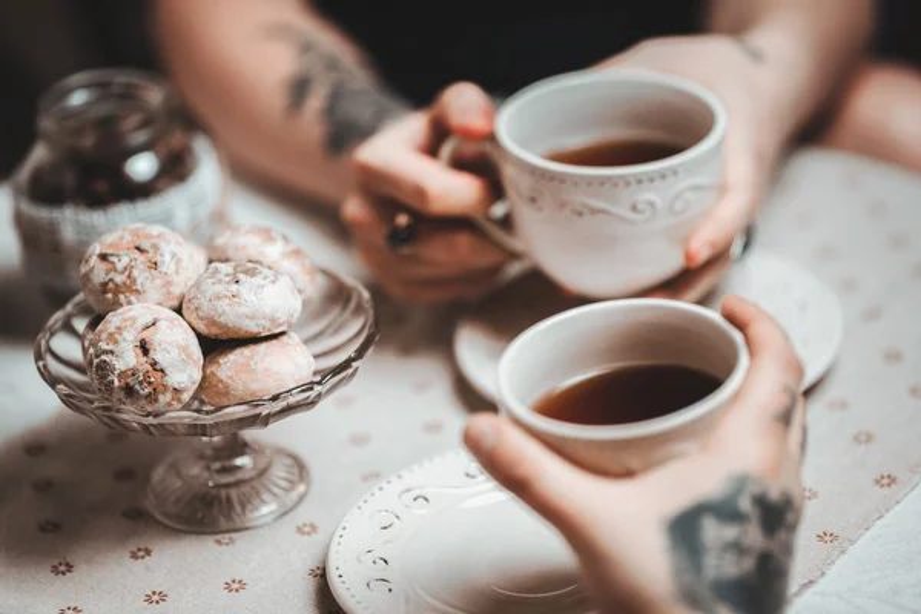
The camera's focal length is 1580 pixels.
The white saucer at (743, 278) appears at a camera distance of twenty-eight inches.
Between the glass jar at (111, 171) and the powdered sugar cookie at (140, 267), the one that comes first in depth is the powdered sugar cookie.
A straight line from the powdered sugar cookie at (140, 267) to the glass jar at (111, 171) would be five inches long.
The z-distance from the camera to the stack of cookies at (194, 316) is twenty-two inches.
